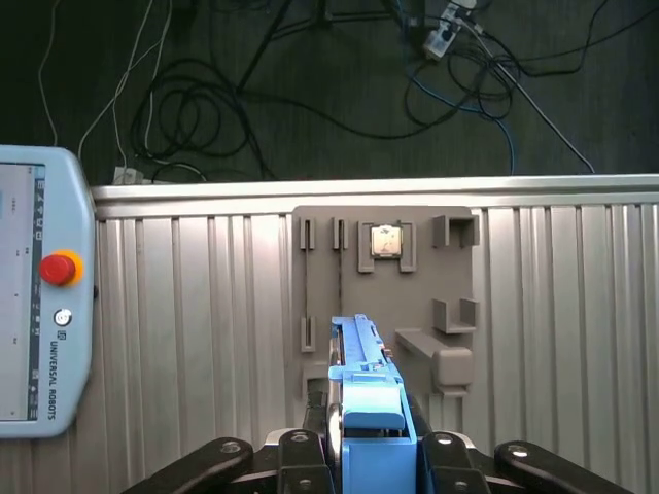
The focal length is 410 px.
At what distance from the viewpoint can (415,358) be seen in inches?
18.51

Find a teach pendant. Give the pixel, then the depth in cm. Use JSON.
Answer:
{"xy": [42, 298], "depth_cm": 41.1}

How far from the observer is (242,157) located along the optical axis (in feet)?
4.137

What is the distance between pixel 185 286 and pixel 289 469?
39.4 centimetres

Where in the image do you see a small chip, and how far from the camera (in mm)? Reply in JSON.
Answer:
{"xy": [387, 240], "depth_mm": 455}

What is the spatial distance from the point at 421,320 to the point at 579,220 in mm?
232

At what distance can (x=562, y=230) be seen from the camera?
49.1 cm

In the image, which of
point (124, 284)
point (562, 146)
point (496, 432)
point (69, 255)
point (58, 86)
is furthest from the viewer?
point (562, 146)

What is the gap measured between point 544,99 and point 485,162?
291mm

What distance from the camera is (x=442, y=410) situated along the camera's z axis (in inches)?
18.79

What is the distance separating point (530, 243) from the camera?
0.488m

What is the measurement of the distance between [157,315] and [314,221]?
20.5 centimetres

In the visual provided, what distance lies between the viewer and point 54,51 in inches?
48.55

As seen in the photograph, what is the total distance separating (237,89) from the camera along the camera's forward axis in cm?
126.4

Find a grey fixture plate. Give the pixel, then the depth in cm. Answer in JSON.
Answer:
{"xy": [453, 309], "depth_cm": 46.7}

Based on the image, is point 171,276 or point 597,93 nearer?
point 171,276

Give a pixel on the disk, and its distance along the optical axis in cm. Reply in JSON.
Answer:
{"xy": [362, 383], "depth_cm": 12.0}

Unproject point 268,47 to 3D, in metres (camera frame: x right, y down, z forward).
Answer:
(-0.192, -0.640, 1.271)

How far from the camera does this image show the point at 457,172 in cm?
131.3

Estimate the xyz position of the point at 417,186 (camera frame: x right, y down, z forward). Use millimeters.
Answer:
(102, -76, 475)

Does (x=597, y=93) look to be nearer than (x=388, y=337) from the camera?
No
